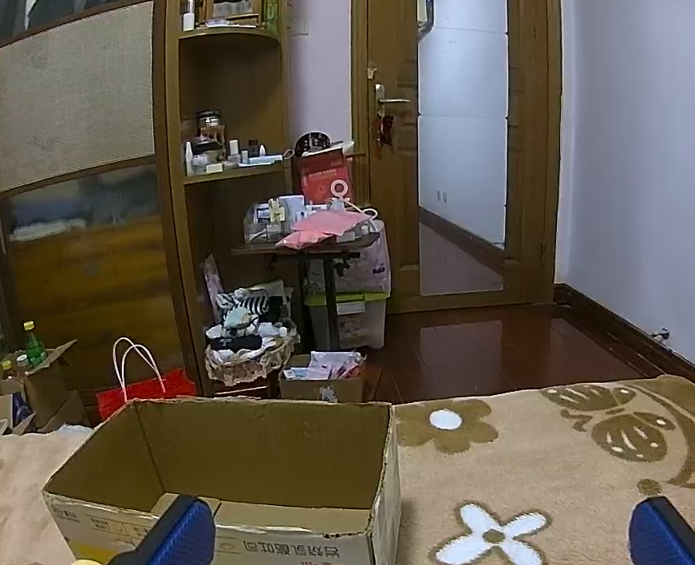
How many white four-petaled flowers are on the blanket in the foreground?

One

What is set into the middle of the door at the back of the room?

It is a tall, pale panel that looks like frosted or reflective glass.

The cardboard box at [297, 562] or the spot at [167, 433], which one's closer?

cardboard box at [297, 562]

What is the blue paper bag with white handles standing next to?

The bag is red, not blue.

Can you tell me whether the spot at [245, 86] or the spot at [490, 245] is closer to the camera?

spot at [245, 86]

